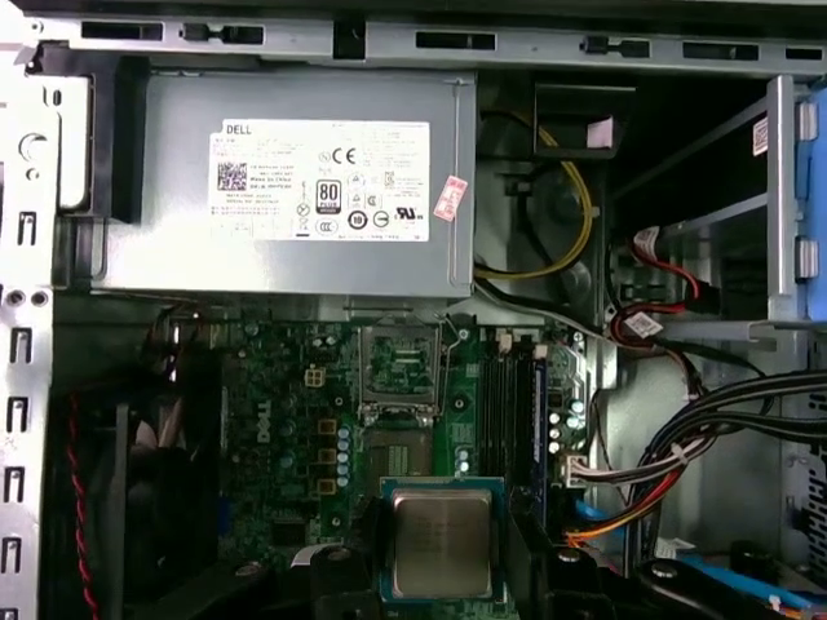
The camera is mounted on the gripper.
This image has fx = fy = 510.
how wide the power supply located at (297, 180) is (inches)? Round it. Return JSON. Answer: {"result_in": 3}
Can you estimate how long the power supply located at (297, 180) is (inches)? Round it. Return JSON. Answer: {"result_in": 5}
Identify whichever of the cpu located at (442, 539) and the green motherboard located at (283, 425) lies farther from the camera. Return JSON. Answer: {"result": "green motherboard"}
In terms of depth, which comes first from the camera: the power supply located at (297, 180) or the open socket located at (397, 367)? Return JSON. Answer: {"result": "power supply"}
